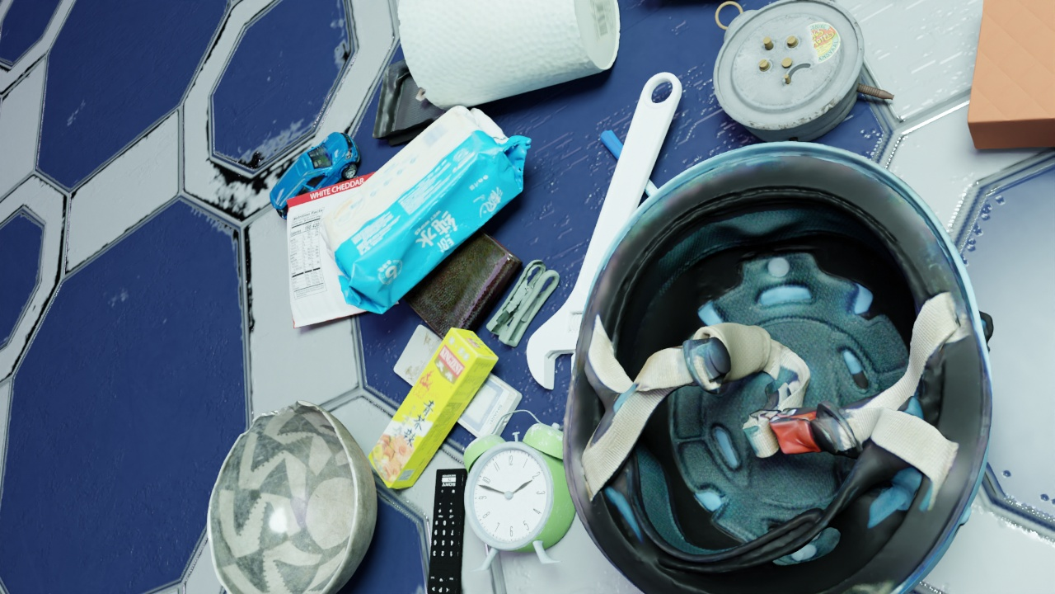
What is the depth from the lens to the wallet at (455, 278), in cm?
69.6
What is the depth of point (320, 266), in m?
0.756
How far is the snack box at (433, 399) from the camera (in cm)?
64.6
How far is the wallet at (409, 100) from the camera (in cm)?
78.5
